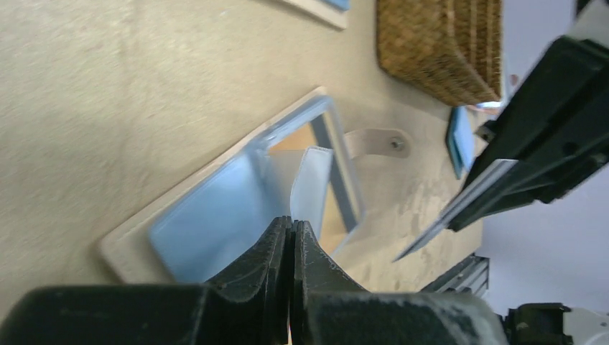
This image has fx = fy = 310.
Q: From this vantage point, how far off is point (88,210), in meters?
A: 0.112 m
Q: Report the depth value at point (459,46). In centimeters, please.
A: 30.3 cm
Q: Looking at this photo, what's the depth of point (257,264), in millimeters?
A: 87 mm
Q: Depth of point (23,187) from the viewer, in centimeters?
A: 9.8 cm
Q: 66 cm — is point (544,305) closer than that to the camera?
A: Yes
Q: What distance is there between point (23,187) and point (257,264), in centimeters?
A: 8.1 cm
